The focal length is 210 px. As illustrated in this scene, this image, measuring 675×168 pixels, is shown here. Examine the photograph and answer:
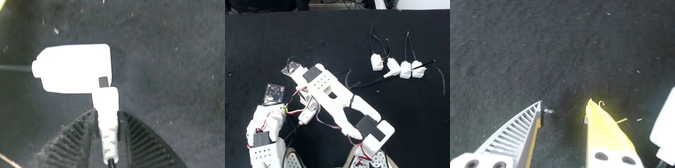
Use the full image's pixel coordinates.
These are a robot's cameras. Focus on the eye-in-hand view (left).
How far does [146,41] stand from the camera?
0.15m

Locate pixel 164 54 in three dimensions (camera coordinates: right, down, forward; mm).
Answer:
(38, -21, 151)

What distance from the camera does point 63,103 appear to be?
0.588ft

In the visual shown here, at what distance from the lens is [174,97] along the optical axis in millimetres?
168

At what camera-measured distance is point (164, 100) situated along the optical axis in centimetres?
17.0

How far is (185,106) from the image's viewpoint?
0.560 ft

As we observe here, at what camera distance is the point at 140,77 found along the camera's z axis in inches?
6.37

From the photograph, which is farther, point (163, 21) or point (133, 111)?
point (133, 111)

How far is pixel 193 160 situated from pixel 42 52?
0.17 meters

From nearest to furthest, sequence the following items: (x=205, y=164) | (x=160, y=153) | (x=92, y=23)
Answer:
(x=160, y=153)
(x=92, y=23)
(x=205, y=164)

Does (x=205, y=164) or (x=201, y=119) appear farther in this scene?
(x=205, y=164)

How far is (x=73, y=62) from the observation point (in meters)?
0.15

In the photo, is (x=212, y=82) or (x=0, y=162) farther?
(x=0, y=162)

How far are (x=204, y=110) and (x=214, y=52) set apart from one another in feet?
0.17

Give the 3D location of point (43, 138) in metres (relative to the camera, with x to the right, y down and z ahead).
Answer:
(-0.066, 0.052, 0.201)

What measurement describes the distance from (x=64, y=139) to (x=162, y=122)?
0.341 ft

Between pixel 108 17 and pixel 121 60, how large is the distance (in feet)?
0.10

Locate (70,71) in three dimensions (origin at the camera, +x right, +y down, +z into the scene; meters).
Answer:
(-0.029, -0.009, 0.148)

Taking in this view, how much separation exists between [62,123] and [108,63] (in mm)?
79

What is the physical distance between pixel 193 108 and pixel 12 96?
15.2 centimetres

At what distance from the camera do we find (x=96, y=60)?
14.5 centimetres

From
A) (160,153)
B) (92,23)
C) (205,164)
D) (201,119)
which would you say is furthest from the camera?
(205,164)

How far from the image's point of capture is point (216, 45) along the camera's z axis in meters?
0.14
